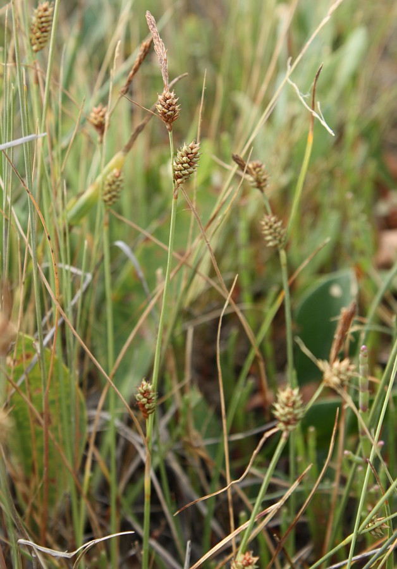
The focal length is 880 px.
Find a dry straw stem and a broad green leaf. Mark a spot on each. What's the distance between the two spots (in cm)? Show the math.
Dry straw stem: at (311, 492), depth ≈ 24.3 cm
Broad green leaf: at (32, 424), depth ≈ 26.1 cm
Gap in the image plane ≈ 8.2 cm
Depth gap = 26.1 − 24.3 = 1.8 cm
Straight-line distance = √(gap in the image plane² + depth gap²) = √(8.2² + 1.8²) = 8.4 cm
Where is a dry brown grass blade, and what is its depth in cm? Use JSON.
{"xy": [224, 415], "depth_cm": 25.7}
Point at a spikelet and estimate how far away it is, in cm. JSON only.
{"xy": [186, 163], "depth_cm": 20.6}
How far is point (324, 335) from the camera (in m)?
0.342
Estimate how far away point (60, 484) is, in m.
0.284
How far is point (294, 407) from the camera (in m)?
0.217
